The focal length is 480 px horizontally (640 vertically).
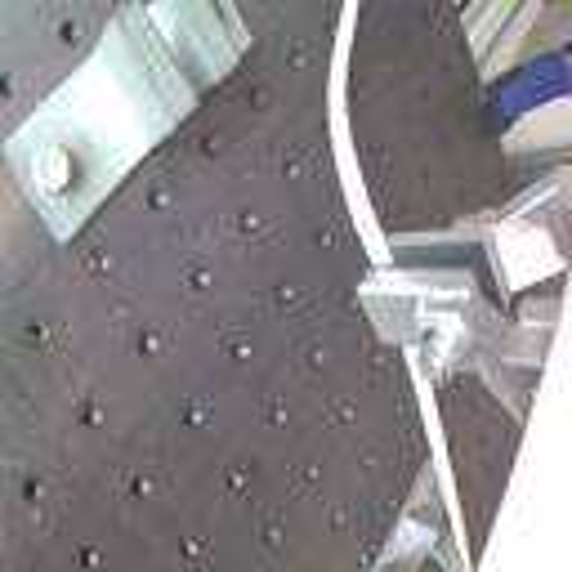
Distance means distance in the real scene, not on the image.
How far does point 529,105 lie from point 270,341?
0.709 ft

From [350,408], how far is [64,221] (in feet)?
0.415

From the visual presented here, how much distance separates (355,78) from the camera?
20.1 cm

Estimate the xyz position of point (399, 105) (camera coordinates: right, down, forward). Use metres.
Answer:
(0.056, -0.067, 0.219)

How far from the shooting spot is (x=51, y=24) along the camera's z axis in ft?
0.410

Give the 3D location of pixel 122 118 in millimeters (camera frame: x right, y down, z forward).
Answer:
(-49, -39, 137)

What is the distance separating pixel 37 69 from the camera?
0.404 ft

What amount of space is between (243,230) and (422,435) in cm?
12.2

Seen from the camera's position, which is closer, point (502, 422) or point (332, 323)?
point (332, 323)

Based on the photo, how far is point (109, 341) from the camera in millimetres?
138

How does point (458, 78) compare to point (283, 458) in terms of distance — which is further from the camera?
point (458, 78)

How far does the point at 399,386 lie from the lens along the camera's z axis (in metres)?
0.216

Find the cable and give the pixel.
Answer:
(341, 158)

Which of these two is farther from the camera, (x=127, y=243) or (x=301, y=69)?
(x=301, y=69)

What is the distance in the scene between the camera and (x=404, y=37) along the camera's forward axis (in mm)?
226

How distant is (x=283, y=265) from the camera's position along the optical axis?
177 mm

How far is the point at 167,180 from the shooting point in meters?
0.150

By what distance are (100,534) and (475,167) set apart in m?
0.241

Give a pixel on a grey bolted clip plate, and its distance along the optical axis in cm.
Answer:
(113, 100), 13.5 cm
